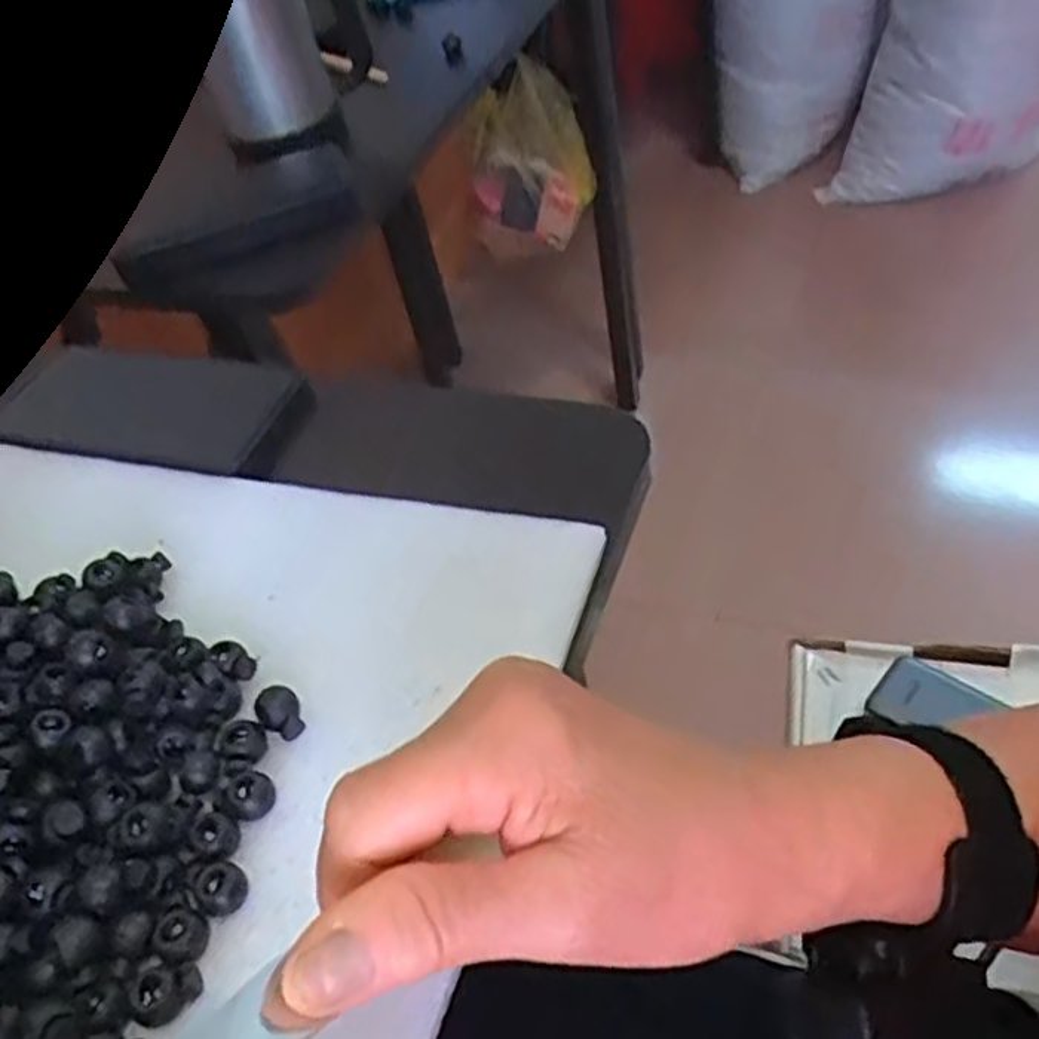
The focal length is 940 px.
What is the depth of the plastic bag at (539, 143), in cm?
117.2
